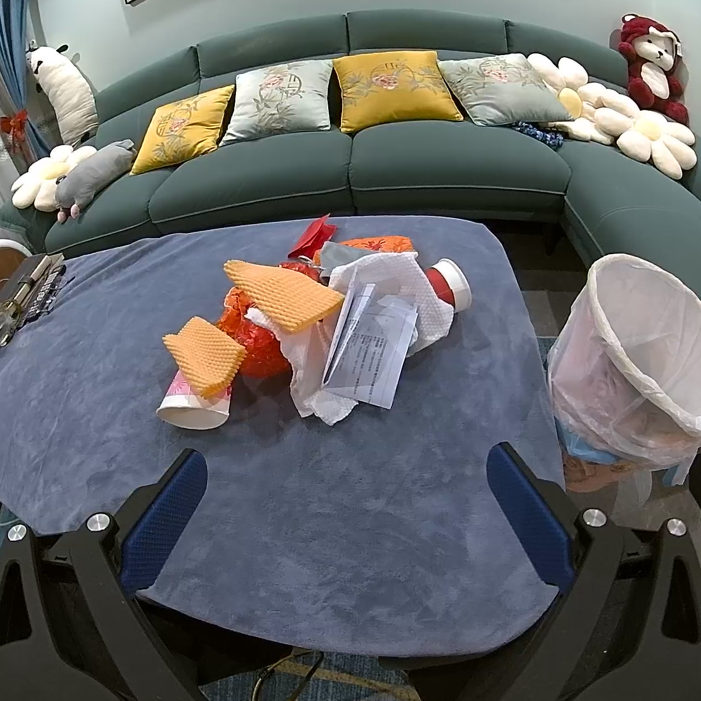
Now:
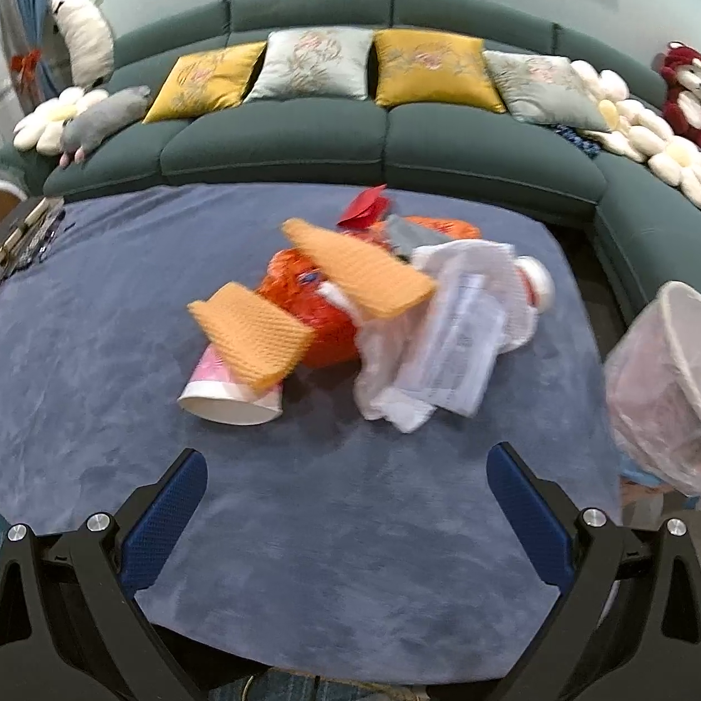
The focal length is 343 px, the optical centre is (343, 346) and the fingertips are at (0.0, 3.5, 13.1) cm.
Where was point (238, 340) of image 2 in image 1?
[196, 361]
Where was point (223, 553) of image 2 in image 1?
[192, 531]
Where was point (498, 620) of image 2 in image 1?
[427, 595]
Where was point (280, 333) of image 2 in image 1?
[223, 352]
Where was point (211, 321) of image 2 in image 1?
[178, 349]
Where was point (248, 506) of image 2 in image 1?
[210, 493]
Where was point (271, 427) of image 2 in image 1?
[227, 429]
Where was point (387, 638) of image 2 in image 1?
[321, 605]
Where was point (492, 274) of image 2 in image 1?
[400, 281]
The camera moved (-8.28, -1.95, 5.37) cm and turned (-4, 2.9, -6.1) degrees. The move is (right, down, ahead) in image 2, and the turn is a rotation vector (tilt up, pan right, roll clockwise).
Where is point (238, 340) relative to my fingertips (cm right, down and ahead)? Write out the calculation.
In image 1: (196, 361)
Lens distortion: too large to triangulate
Depth by eye ≈ 27.2 cm
Right of the camera ≈ -8.6 cm
Down from the camera ≈ -0.5 cm
Offset = (right, down, depth) − fingertips = (-8.6, -0.5, 27.2) − (0.0, 3.5, 13.1) = (-8.6, -4.0, 14.1) cm
Between the fingers? no
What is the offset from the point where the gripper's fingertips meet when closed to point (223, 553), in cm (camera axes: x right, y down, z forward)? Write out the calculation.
In image 1: (192, 531)
Lens distortion: too large to triangulate
Depth by eye ≈ 21.8 cm
Right of the camera ≈ -9.3 cm
Down from the camera ≈ 16.0 cm
Offset = (right, down, depth) − fingertips = (-9.3, 16.0, 21.8) − (0.0, 3.5, 13.1) = (-9.3, 12.5, 8.7) cm
Between the fingers? no
